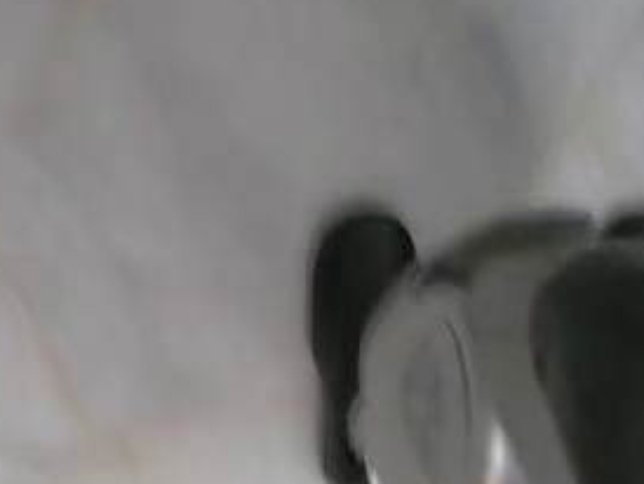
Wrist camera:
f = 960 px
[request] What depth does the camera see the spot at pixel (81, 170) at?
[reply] I'd say 0.58 meters.
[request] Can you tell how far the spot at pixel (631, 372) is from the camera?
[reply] Somewhere near 0.09 meters.
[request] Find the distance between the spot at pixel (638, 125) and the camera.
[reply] The camera is 0.63 meters from the spot at pixel (638, 125).
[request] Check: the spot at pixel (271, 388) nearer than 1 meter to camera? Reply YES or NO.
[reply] YES
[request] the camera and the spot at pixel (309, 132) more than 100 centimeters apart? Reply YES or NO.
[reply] NO
